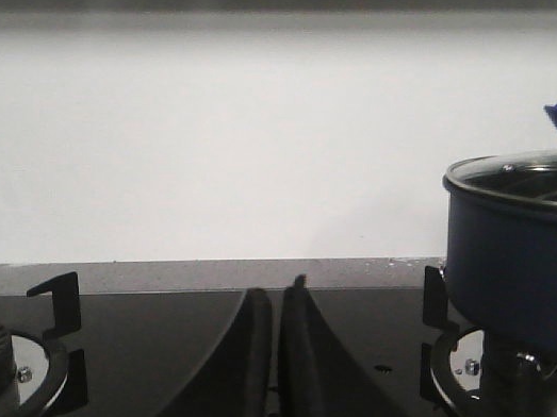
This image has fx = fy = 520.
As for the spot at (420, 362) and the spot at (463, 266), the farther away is the spot at (420, 362).
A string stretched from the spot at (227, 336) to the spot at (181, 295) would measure 448 millimetres.
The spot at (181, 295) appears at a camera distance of 522 millimetres.
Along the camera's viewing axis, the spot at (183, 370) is 401 millimetres out.
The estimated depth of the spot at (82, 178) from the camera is 585 millimetres.
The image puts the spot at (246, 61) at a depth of 555 millimetres.
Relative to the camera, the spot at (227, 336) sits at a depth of 87 millimetres.
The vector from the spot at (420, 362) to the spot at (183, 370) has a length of 177 millimetres.
